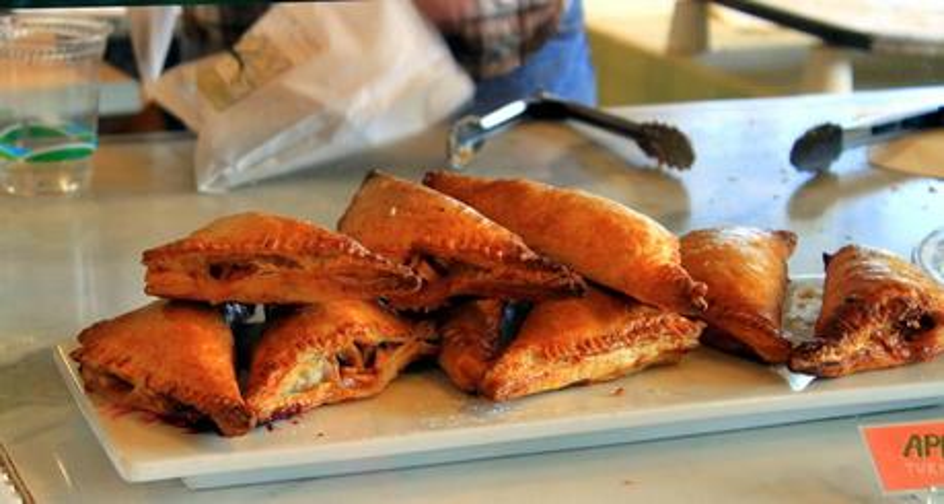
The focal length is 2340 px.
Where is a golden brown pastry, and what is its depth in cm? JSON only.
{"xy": [270, 264], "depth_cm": 120.0}
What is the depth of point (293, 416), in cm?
117.6
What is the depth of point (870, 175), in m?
1.696
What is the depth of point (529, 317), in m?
1.220
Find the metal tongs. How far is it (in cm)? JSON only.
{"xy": [566, 110], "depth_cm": 180.4}
